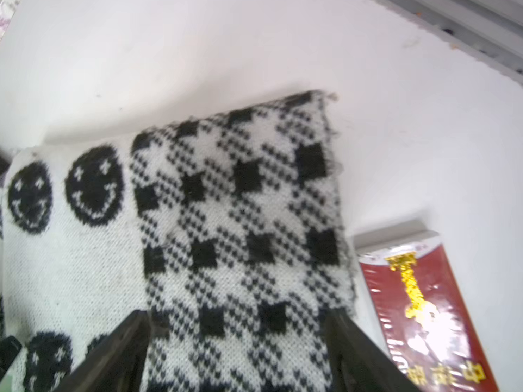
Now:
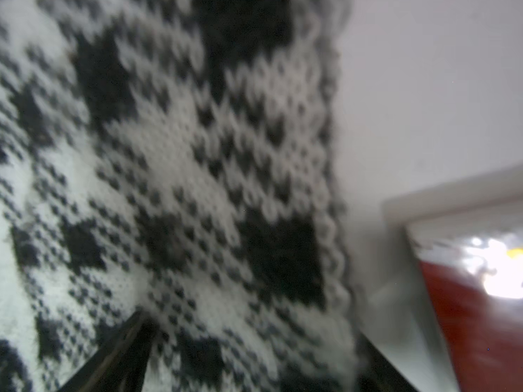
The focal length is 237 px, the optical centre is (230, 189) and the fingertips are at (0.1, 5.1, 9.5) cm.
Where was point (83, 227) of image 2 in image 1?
[209, 242]
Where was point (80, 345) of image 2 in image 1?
[186, 324]
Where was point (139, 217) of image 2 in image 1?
[248, 235]
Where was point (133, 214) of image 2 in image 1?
[244, 234]
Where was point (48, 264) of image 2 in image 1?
[172, 269]
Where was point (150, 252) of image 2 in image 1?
[250, 254]
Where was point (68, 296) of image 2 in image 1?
[183, 289]
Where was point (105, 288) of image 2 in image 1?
[212, 281]
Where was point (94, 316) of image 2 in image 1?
[199, 302]
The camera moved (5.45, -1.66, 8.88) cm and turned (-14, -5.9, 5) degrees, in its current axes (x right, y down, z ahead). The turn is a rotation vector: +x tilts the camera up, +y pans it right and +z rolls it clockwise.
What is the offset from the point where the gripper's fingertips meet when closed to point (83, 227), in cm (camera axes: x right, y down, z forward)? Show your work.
Match in image 1: (209, 242)
Lens distortion: small
Corrected for the turn = (209, 242) rotated by (14, 5.9, -5) degrees = (236, 184)
Shift in x = 236 − 83 = 153 px
Pixels from centre = 236 − 230 = 6 px
Depth = (focal length × move right − pixels from centre × move ahead) / shift = (237 × 5.45 − 6 × 8.88) / 153 = (1291.65 − 53.28) / 153 = 1238.37 / 153 = 8.1 cm
Right of the camera = (x − centre x) × depth / focal length = (83 − 230) × 8.1 / 237 = -5.0 cm
Down from the camera = (y − centre y) × depth / focal length = (227 − 189) × 8.1 / 237 = 1.3 cm
Offset = (right, down, depth) − fingertips = (-5.0, 1.3, 8.1) − (0.1, 5.1, 9.5) = (-5.1, -3.8, -1.4) cm
Is that point where the fingertips would close? no
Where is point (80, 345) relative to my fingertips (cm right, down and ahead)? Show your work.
Match in image 1: (186, 324)
Lens distortion: small
Corrected for the turn = (186, 324) rotated by (14, 5.9, -5) degrees = (222, 256)
Shift in x = 222 − 80 = 142 px
Pixels from centre = 222 − 230 = -8 px
Depth = (focal length × move right − pixels from centre × move ahead) / shift = (237 × 5.45 − (-8) × 8.88) / 142 = (1291.65 − (-71.04)) / 142 = 1362.69 / 142 = 9.6 cm
Right of the camera ≈ -6.1 cm
Down from the camera ≈ 5.9 cm
Offset = (right, down, depth) − fingertips = (-6.1, 5.9, 9.6) − (0.1, 5.1, 9.5) = (-6.2, 0.8, 0.1) cm
Is that point where the fingertips would close? no
